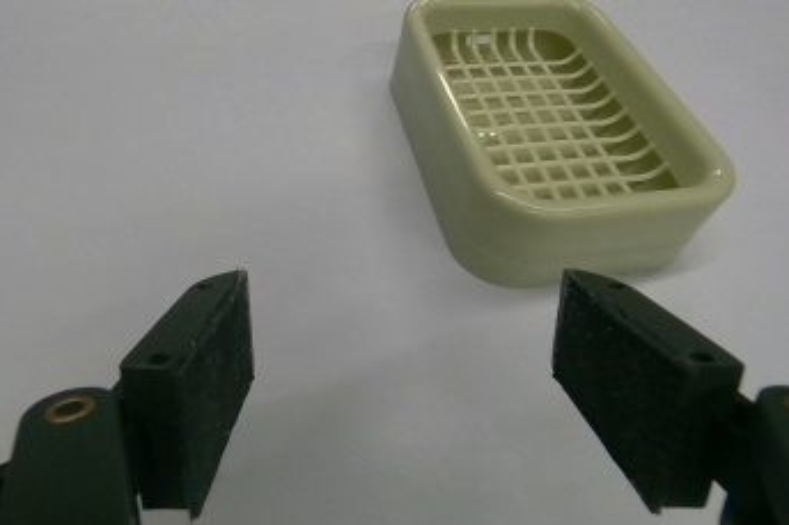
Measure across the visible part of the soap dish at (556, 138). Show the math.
True size ~ 9.4 cm
Edge pixels: (413, 152), (692, 114)
Size in the image = sqrt((692 - 413)**2 + (152 - 114)**2) = 282 px
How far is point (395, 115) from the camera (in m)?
0.205
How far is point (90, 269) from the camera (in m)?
0.153
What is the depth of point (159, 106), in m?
0.199
